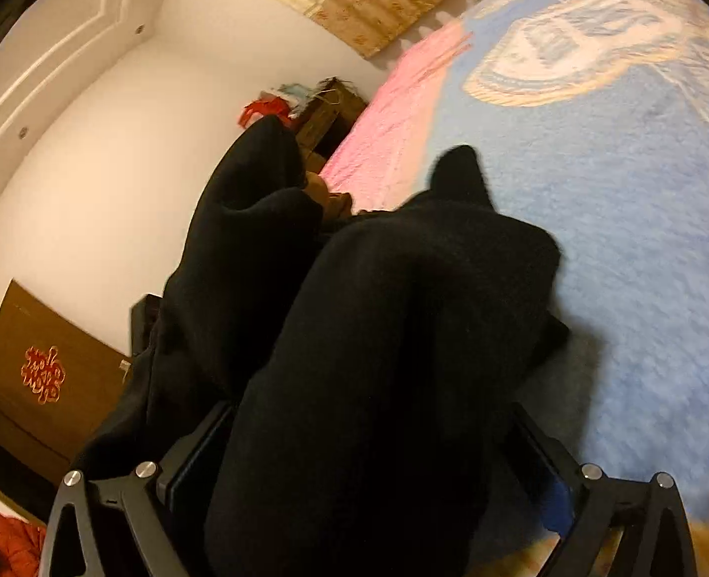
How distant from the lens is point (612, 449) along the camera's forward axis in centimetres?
5.8

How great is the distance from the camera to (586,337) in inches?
3.35

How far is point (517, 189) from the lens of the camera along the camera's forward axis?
0.174m

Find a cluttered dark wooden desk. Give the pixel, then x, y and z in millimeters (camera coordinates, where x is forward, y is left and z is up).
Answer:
[327,114], at (1764, 185, 1140)

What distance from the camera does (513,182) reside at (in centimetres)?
18.0

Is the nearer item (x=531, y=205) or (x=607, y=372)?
(x=607, y=372)

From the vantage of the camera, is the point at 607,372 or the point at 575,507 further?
the point at 607,372

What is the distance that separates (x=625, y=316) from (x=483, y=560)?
97 millimetres

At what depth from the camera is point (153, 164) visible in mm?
1599

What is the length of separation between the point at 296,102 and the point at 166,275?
4.927 feet

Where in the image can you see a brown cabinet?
(40, 366)

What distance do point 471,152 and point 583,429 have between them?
23.2 cm

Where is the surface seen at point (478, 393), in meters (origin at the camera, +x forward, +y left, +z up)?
(0.071, -0.032, -0.027)

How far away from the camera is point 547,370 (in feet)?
0.304

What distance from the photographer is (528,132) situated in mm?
188

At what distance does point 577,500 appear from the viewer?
0.141 feet

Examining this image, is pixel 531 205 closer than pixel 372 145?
Yes

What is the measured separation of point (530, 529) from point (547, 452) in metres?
0.031

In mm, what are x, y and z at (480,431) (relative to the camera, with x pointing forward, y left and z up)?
(69, -33, -37)
